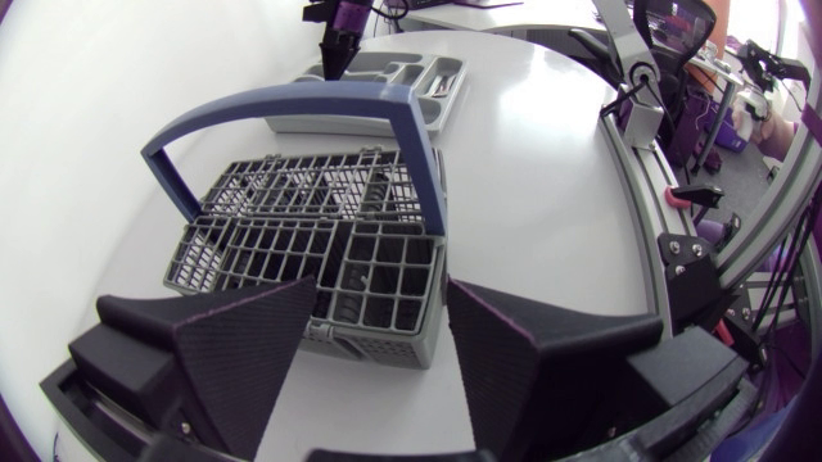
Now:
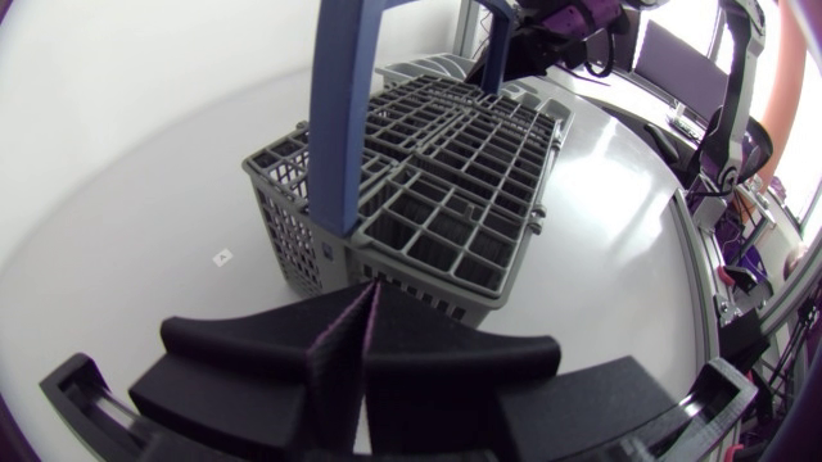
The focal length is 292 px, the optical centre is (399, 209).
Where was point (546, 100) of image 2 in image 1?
[432, 63]
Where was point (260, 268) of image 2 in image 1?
hidden
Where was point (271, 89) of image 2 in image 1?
[184, 166]
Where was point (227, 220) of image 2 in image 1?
hidden
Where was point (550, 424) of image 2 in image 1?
on the gripper
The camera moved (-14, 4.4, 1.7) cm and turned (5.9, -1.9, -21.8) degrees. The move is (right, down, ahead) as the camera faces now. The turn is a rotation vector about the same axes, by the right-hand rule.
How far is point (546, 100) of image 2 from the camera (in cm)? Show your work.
Same point in image 1: (432, 63)
Lens distortion: too large to triangulate
Estimated depth ≈ 53.4 cm
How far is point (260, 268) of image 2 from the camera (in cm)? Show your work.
Same point in image 1: hidden, so can't triangulate
Estimated depth ≈ 23.1 cm
